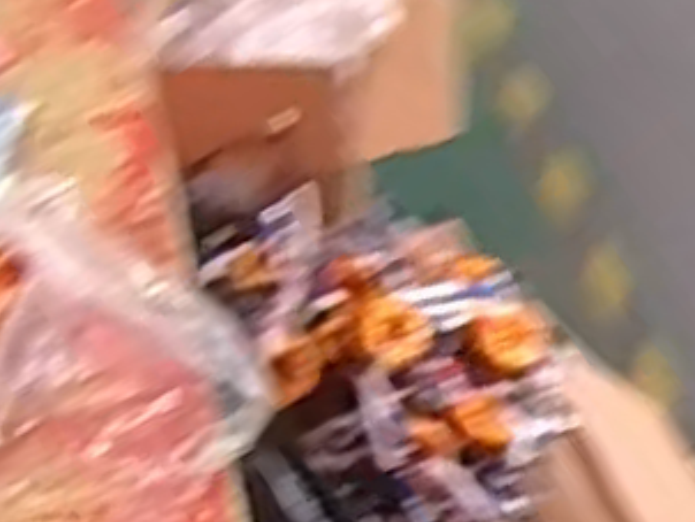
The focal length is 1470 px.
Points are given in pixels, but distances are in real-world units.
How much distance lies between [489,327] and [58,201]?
19.21 inches

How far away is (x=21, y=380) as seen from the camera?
2.702ft

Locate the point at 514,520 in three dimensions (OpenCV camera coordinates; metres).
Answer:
(0.135, 0.211, 1.194)

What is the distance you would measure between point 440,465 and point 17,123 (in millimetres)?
425

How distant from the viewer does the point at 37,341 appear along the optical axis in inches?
32.68

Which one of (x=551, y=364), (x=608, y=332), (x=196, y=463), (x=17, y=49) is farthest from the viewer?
(x=608, y=332)

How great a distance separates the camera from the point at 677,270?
2099mm

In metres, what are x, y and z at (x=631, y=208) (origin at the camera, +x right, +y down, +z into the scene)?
(0.402, -0.074, 2.137)

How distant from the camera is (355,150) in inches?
72.24

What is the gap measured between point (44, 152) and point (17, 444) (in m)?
0.248

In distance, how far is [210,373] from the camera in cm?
79.7

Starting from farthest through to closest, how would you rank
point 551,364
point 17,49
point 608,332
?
point 608,332
point 551,364
point 17,49

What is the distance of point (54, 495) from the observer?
0.805m

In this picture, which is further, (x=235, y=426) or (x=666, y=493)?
(x=666, y=493)

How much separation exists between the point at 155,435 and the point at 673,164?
154.7 cm

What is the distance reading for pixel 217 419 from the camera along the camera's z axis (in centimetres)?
80.6

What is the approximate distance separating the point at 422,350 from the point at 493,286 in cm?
14.8

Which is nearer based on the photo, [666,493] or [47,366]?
[47,366]

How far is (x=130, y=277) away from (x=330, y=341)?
0.360 m

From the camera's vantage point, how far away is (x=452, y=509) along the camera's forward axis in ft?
3.863

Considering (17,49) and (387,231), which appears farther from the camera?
(387,231)

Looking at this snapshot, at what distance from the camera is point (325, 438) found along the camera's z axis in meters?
1.183

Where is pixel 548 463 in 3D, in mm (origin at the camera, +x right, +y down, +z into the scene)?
(167, 168, 1227)
